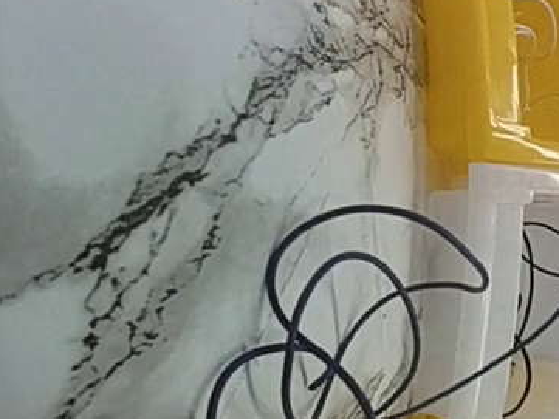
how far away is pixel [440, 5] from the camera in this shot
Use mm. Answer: 221 mm.
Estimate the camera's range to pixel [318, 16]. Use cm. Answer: 13.8 cm.
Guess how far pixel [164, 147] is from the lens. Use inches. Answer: 3.5 in.
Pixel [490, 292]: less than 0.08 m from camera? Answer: No.
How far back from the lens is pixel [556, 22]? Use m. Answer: 0.289 m.
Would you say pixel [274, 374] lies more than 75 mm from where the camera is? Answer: Yes.
